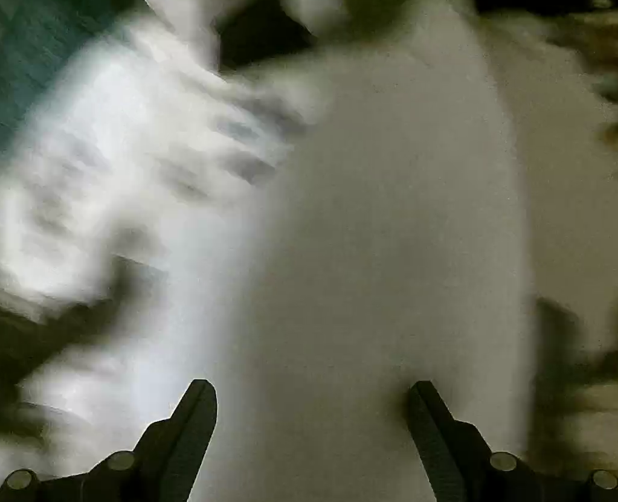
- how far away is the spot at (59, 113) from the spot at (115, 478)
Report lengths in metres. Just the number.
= 0.235
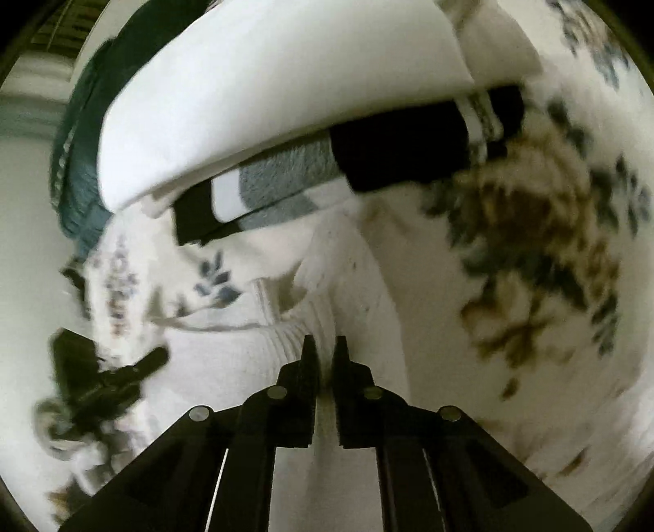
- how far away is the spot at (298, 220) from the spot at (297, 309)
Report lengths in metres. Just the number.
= 0.068
